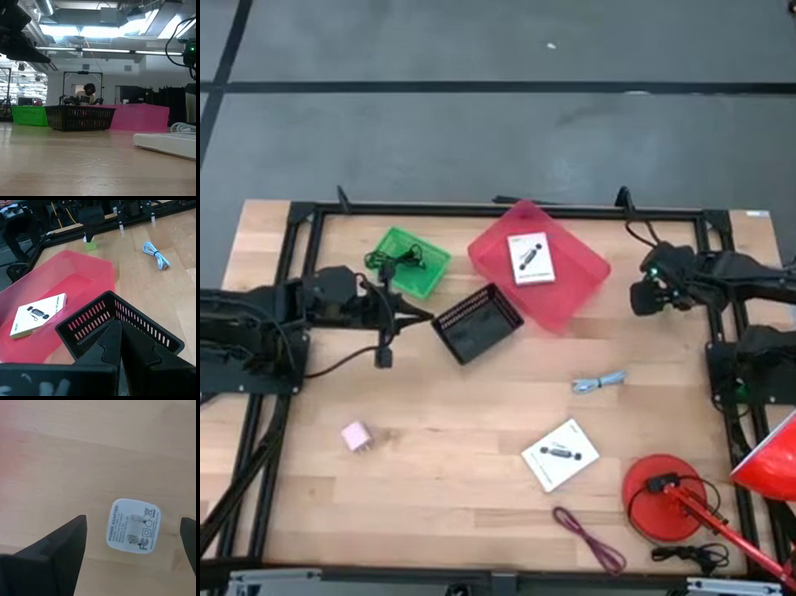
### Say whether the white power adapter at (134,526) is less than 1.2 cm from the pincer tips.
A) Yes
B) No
B) No

